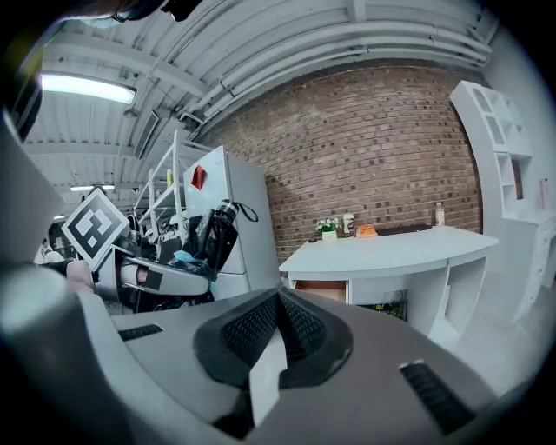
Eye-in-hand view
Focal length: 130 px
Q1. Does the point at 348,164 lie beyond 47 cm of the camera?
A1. Yes

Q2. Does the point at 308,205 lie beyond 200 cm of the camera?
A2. No

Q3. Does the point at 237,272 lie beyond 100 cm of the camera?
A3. No

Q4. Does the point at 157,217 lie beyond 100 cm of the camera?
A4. Yes

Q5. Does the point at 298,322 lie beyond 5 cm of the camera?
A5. Yes

